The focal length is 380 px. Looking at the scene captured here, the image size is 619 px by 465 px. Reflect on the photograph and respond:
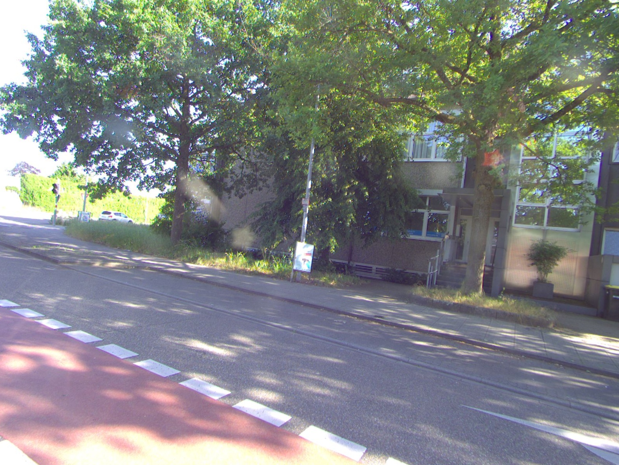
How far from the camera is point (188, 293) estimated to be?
29.0ft

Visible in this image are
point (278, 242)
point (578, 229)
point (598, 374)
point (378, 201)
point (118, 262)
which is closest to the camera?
point (598, 374)

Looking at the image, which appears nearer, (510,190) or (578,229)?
(510,190)

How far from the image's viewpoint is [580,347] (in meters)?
7.78

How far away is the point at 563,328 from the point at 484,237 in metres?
2.76

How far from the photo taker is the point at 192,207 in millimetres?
19495

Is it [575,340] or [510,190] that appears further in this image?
[510,190]

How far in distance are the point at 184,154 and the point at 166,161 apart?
42.8 inches

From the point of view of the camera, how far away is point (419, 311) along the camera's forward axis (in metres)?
9.58

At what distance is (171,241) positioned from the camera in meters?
16.1

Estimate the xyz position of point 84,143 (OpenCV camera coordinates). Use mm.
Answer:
(-10265, -3870, 16926)

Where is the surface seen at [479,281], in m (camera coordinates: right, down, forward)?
(4.60, 1.28, 10.63)

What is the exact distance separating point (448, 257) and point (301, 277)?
683 cm

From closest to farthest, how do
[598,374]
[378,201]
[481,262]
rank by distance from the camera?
[598,374]
[481,262]
[378,201]

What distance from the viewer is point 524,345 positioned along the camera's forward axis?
24.5 feet

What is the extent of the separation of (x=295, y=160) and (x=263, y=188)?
1055cm

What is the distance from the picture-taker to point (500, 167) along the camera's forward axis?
257 inches

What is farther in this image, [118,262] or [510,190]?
[510,190]

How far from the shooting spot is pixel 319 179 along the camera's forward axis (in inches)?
540

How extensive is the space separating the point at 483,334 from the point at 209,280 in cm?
688

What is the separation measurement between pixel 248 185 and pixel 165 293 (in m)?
14.1

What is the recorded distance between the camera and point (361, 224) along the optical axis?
52.0 feet

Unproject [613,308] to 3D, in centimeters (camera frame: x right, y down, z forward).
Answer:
(944, 228, 1239)
